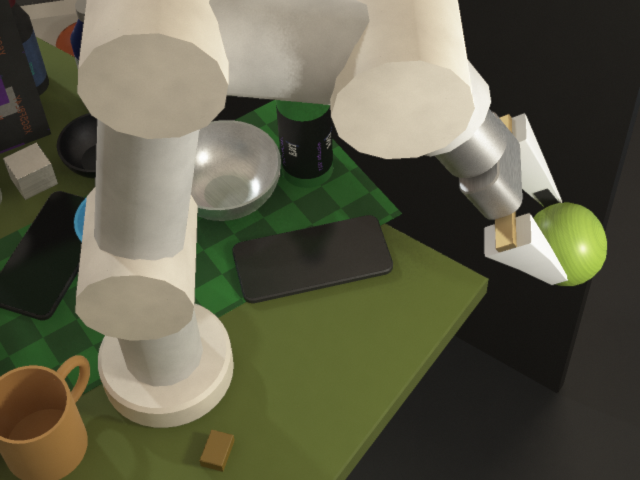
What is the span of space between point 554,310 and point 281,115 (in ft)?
2.330

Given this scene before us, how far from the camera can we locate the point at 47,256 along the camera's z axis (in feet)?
3.992

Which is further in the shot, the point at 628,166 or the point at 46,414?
the point at 628,166

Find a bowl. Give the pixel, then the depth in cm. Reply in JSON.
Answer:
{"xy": [233, 170], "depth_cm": 128.4}

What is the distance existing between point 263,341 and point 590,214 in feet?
1.173

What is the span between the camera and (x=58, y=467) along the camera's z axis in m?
1.057

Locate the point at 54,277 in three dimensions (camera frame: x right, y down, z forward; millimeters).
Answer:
(-275, 39, 1200)

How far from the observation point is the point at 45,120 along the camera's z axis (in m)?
1.312

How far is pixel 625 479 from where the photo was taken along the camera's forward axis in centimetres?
180.4

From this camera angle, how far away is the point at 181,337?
1042 mm

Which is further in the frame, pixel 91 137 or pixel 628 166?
pixel 628 166

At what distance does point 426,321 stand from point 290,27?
0.473 metres

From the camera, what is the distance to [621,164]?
4.760ft

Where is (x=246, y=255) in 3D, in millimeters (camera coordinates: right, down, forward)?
(-77, 16, 1209)

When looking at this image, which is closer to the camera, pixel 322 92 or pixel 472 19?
pixel 322 92

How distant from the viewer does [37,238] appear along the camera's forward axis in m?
1.232

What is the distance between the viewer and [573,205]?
980mm

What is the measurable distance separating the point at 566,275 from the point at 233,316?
0.364 meters
